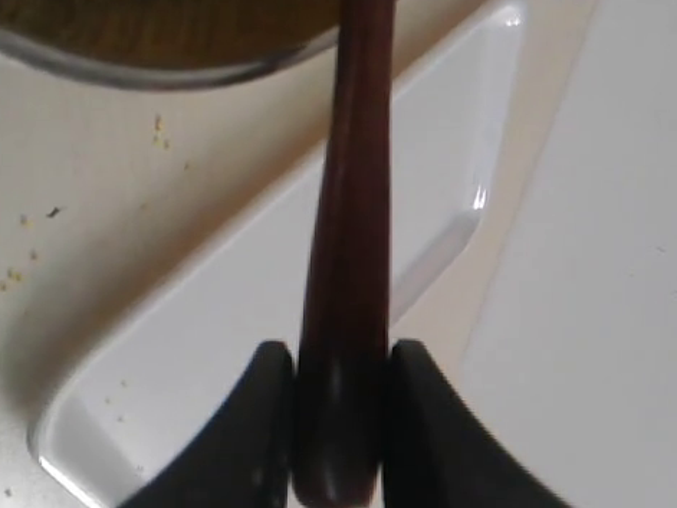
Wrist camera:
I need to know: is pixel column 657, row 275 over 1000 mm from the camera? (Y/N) N
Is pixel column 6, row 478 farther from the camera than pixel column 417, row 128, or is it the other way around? pixel column 417, row 128
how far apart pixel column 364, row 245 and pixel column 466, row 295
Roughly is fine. roughly 460 mm
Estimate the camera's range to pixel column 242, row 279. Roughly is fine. roughly 266 mm
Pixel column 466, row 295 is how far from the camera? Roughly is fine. roughly 555 mm
